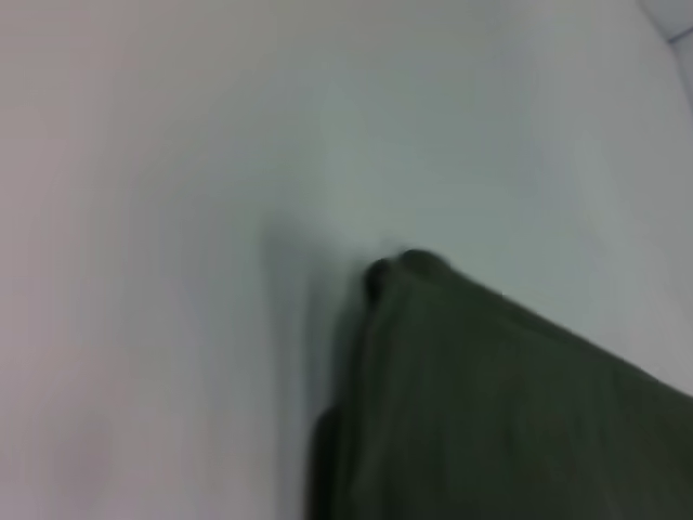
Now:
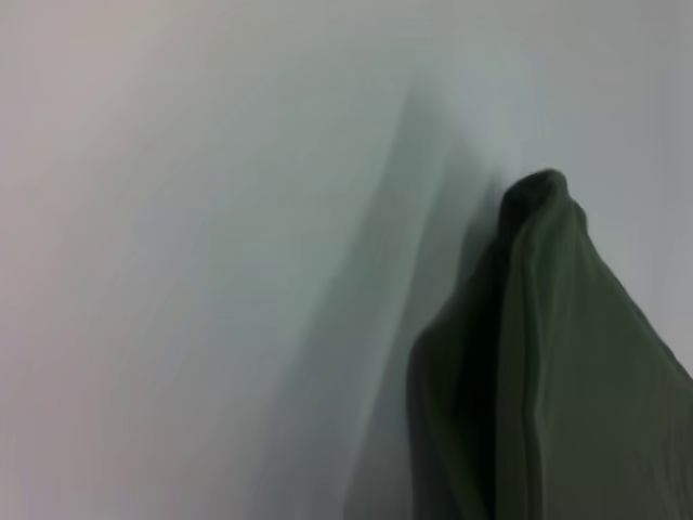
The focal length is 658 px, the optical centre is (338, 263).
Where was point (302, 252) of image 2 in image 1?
[156, 400]
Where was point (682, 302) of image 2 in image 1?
[561, 285]
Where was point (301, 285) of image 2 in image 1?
[161, 429]
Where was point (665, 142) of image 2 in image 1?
[512, 145]
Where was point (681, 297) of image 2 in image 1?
[559, 280]
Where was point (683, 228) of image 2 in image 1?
[549, 216]
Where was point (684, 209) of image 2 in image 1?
[547, 198]
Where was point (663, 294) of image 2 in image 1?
[538, 285]
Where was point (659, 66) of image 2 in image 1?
[492, 77]
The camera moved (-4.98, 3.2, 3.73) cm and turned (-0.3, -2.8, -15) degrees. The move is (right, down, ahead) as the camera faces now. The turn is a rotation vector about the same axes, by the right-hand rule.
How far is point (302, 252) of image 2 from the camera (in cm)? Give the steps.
Match in image 1: (156, 400)
Lens distortion: small
Without the rotation = (156, 400) rotated by (0.3, 2.8, 15) degrees = (162, 348)
Shift in x = 162 - 302 = -140 px
Pixels from centre = 162 - 338 = -176 px
Depth = (focal length * move right - pixels from centre * move ahead) / shift = (658 * (-4.98) - (-176) * 3.73) / (-140) = (-3276.84 - (-656.48)) / (-140) = -2620.36 / (-140) = 18.7 cm
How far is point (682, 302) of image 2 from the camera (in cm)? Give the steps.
Match in image 1: (561, 285)
Lens distortion: small
Without the rotation = (561, 285) rotated by (0.3, 2.8, 15) degrees = (584, 344)
Shift in x = 584 - 682 = -98 px
Pixels from centre = 584 - 338 = 246 px
Depth = (focal length * move right - pixels from centre * move ahead) / shift = (658 * (-4.98) - 246 * 3.73) / (-98) = (-3276.84 - 917.58) / (-98) = -4194.42 / (-98) = 42.8 cm
